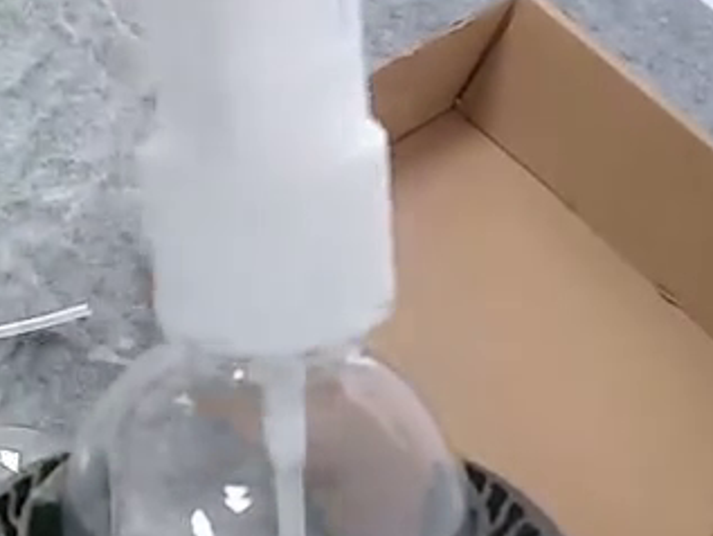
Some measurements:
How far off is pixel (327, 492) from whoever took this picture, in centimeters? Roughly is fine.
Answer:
11 cm
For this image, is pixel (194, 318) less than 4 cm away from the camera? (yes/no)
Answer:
No
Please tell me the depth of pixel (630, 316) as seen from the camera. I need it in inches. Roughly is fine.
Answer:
17 in
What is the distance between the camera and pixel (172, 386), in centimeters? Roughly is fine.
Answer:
11 cm
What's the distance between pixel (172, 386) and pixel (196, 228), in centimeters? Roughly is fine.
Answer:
2 cm
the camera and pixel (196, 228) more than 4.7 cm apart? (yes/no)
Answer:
Yes
